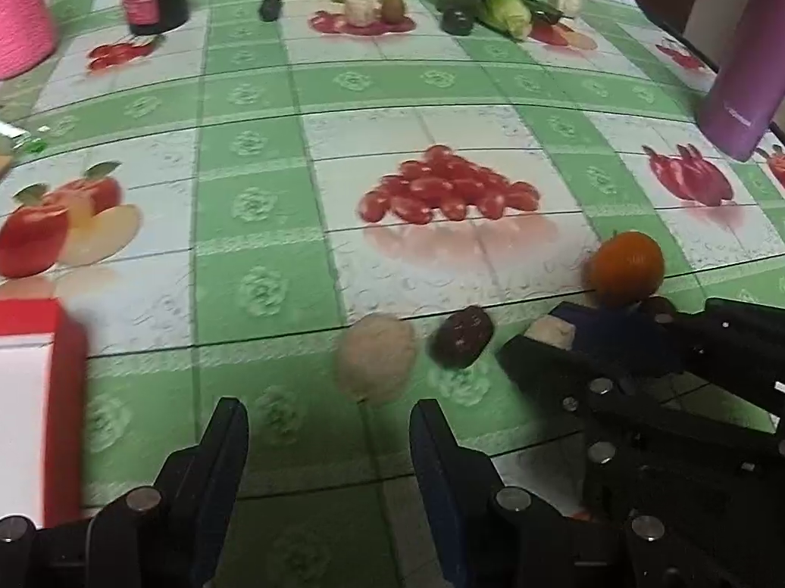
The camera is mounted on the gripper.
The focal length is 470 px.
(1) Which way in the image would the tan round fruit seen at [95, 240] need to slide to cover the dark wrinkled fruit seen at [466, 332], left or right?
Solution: right
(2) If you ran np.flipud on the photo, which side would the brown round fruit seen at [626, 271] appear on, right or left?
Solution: right
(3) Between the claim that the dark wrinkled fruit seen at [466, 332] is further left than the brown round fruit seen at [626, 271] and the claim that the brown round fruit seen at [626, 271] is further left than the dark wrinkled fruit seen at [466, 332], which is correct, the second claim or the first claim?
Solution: the first claim
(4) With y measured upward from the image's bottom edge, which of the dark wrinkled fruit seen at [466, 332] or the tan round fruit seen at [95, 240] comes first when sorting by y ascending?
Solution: the dark wrinkled fruit
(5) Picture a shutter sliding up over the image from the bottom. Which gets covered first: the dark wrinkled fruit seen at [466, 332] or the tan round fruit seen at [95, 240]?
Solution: the dark wrinkled fruit
